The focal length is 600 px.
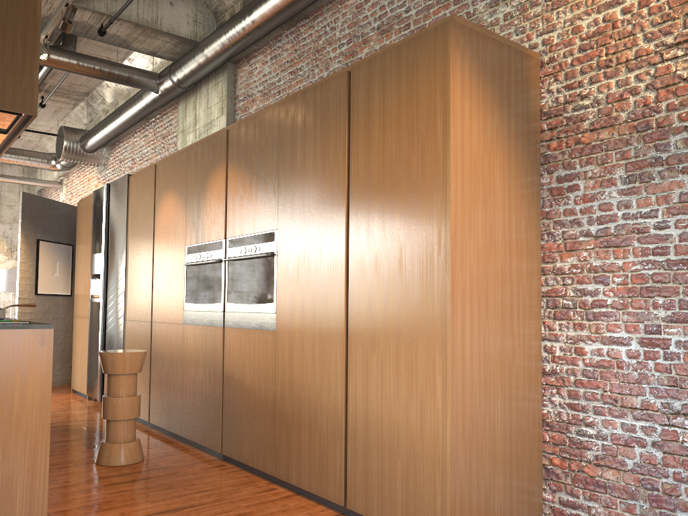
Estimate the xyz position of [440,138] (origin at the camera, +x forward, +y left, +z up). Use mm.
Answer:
(3354, -543, 780)

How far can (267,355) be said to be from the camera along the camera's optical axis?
4.72 m

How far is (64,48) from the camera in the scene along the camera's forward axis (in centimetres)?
749

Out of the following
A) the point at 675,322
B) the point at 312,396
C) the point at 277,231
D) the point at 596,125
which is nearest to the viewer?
the point at 675,322

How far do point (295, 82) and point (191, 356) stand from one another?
300cm

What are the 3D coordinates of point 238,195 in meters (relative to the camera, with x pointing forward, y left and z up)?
(5.21, 0.92, 0.72)

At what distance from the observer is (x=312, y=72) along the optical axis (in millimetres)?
5995

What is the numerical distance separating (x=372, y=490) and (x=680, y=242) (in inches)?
89.5

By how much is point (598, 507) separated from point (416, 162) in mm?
2286

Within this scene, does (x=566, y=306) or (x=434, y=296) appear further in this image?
(x=566, y=306)

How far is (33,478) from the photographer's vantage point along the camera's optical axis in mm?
3447

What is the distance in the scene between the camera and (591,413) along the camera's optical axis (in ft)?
11.7

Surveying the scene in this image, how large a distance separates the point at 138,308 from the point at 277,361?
313 cm

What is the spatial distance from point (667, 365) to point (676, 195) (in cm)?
92

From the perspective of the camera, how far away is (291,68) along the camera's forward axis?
6309mm

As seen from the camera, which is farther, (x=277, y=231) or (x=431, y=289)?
(x=277, y=231)

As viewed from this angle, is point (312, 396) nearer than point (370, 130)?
No

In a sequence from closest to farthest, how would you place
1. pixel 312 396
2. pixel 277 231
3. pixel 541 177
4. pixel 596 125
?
1. pixel 596 125
2. pixel 541 177
3. pixel 312 396
4. pixel 277 231

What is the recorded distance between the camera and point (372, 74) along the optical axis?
3842 mm

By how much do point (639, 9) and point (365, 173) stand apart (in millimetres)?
1836

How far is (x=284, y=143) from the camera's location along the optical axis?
183 inches

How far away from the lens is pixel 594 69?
361 cm

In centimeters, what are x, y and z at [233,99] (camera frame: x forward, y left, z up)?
(729, 135, 218)
